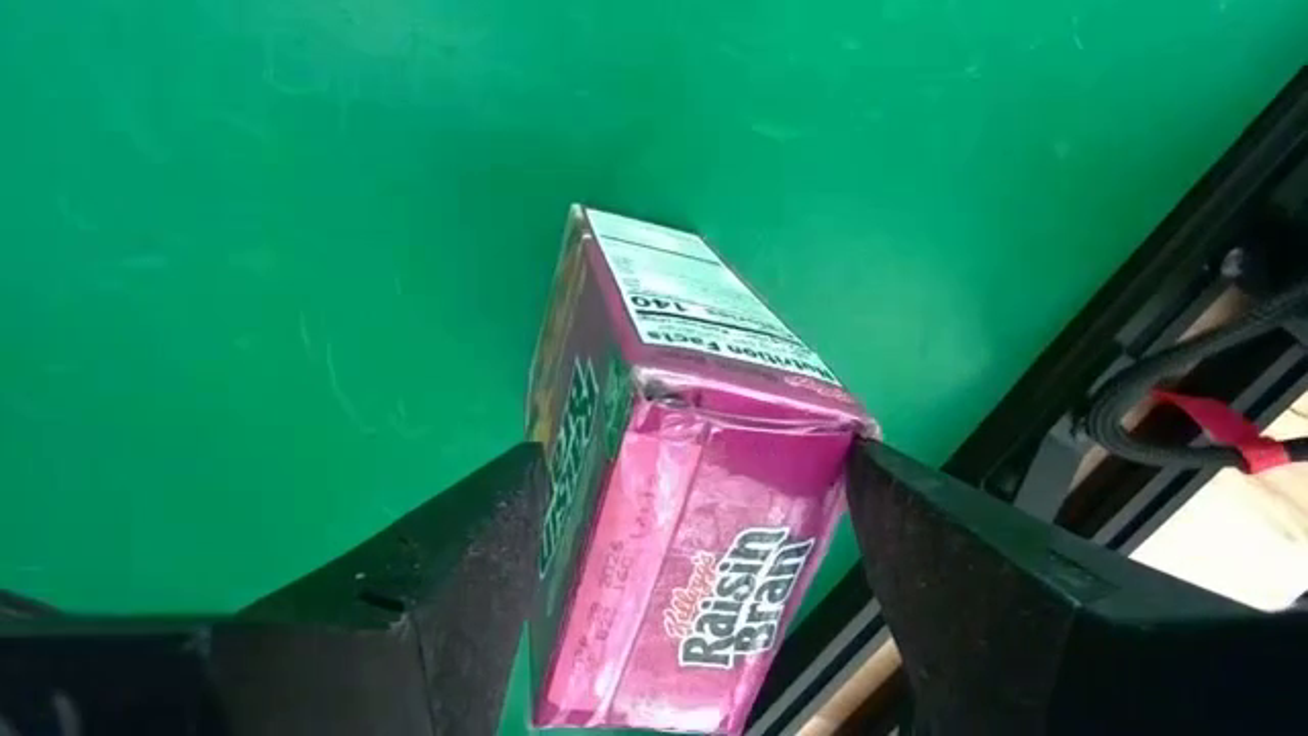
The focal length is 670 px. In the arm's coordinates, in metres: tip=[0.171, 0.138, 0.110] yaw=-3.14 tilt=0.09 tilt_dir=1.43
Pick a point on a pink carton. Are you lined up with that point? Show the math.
Pink carton: pixel (697, 420)
Spot straight below the gripper: (712, 479)
Gap right in the image ≈ -0.002 m
Gap up in the image ≈ 0.012 m
Image right, in the arm's axes = (cos(yaw), sin(yaw)) = (cos(-3.14), sin(-3.14)) = (-1.000, -0.002)
Image up, in the arm's axes = (-sin(yaw), cos(yaw)) = (0.002, -1.000)
Move = gap right × image right + gap up × image up = -0.002 × (-1.000, -0.002) + 0.012 × (0.002, -1.000) = (0.002, -0.012) m
New position = tip + move = (0.171, 0.138) + (0.002, -0.012) = (0.173, 0.126) m
Distance to move = √(0.002² + (-0.012)²) = 0.012 m
Lined up (within 0.02 m)? 0.012 < 0.02, so yes
